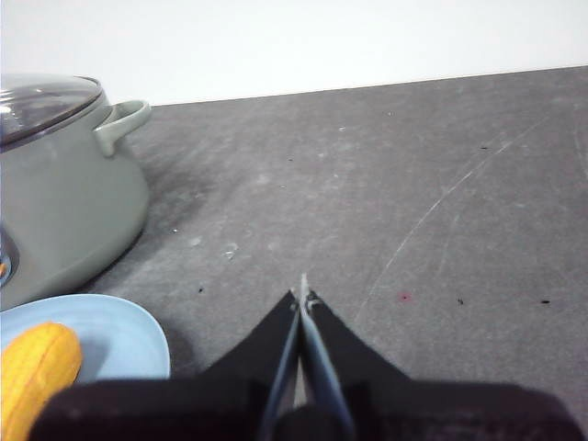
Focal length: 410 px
Which one is deeper in the image, the spot at pixel (152, 327) or the spot at pixel (396, 127)?
spot at pixel (396, 127)
please estimate depth for the spot at pixel (437, 73)
Give it in inches. Round it. Leave out the unit.
28
Judging by depth only, is the spot at pixel (319, 236) nearer to the viewer than the spot at pixel (473, 364)? (yes/no)
no
Less than 30 in between the lens and the spot at pixel (96, 136)? (yes/no)
yes
Given 10 in, is the spot at pixel (483, 93) nearer the camera than that? (yes/no)
no
Compute the norm of the vector from the spot at pixel (319, 236) to the spot at pixel (396, 127). Give it in inches. Round it. Leave out the unit.
10
Length of the straight line joining the spot at pixel (152, 327) and the spot at pixel (96, 136), in inches? Round it. Leave out the unit.
6
